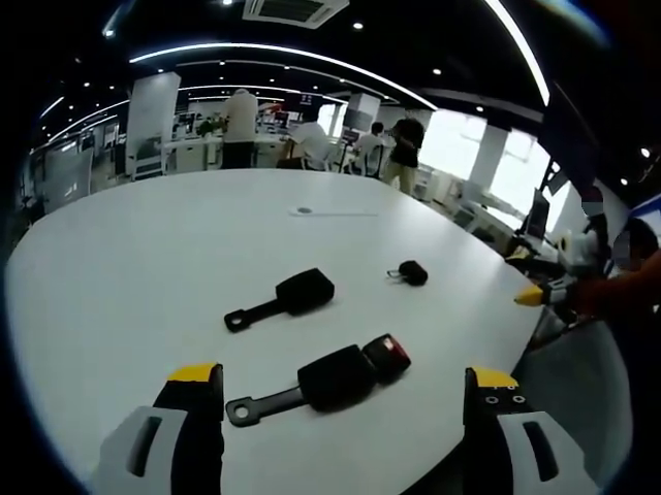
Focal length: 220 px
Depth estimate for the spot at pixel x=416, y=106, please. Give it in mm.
4765
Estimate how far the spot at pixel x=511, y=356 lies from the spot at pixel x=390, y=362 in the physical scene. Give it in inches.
10.8
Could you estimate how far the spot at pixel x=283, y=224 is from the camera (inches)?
19.7
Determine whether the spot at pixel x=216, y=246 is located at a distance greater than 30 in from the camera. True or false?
false
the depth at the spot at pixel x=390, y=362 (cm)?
22.4
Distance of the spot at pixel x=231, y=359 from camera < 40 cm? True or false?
true
